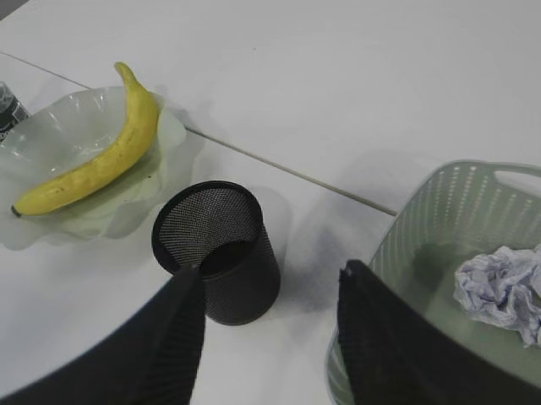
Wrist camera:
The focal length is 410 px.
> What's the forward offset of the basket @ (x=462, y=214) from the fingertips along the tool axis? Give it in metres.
Looks like 0.208 m.
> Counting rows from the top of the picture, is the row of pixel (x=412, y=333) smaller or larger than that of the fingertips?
The row number is larger for pixel (x=412, y=333).
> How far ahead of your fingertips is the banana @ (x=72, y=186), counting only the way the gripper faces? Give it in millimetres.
Looks like 308 mm.
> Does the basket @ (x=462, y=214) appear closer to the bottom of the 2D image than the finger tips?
No.
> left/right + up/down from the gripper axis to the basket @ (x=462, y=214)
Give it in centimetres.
Move 16.8 cm right and 9.5 cm down.
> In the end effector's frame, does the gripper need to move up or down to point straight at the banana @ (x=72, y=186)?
It's down in the gripper's frame.
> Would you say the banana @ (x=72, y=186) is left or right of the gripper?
Left, that's it.
